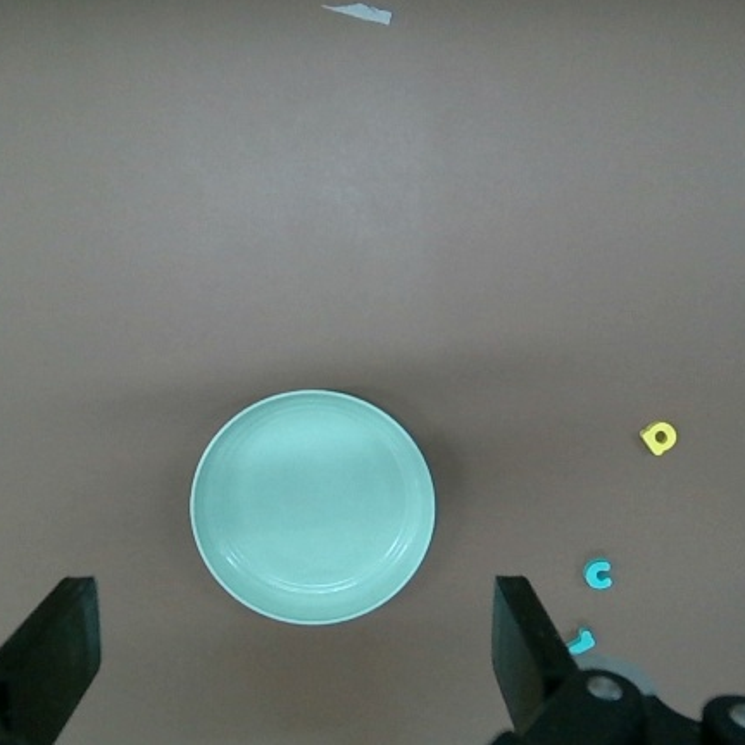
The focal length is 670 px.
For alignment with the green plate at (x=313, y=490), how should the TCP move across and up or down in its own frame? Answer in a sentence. In the tool frame, pointing the fingers straight at the green plate at (x=313, y=490) calls for a shift of 0.013 metres left and 0.099 metres down.
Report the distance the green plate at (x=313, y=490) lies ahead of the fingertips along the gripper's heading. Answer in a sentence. Ignoring sideways offset, the green plate is ahead of the fingertips along the approach axis by 0.387 metres.
